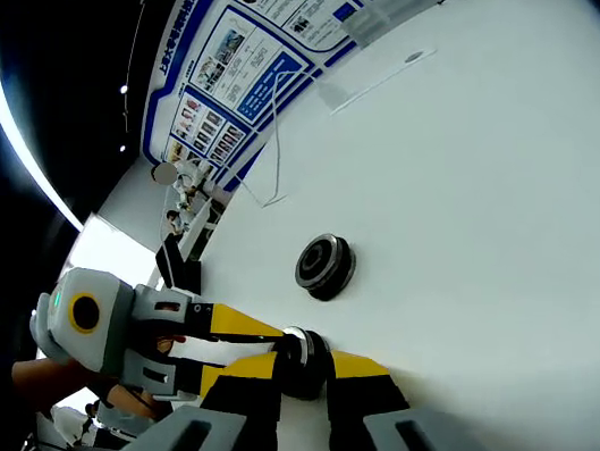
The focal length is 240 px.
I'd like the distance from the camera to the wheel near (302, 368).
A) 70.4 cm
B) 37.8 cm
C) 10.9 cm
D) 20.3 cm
C
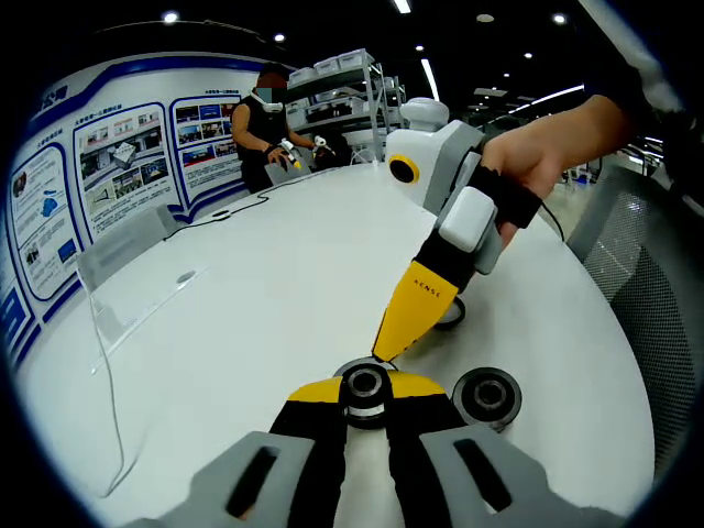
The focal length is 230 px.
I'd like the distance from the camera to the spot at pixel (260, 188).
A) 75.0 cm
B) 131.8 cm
B
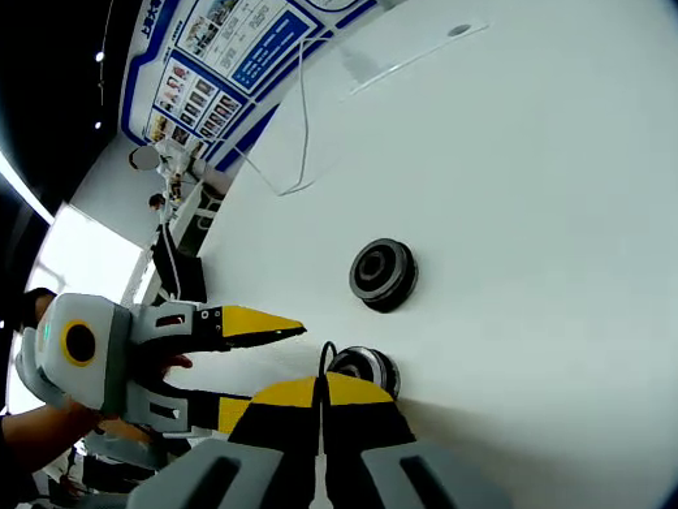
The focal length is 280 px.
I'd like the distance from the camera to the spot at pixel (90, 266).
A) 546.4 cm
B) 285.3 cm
B
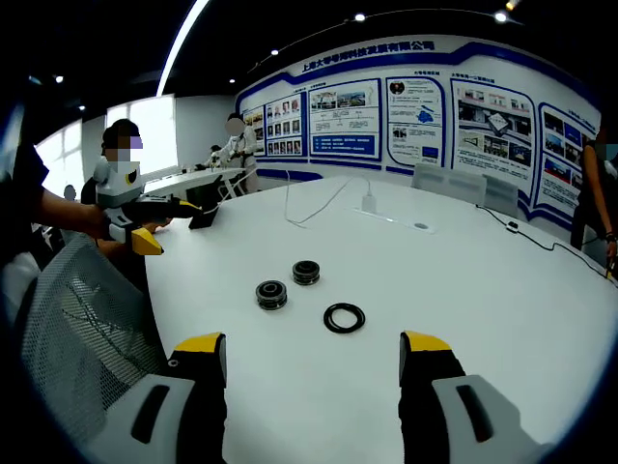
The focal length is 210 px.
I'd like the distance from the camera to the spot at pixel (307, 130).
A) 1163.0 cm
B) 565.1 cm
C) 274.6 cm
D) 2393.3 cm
C
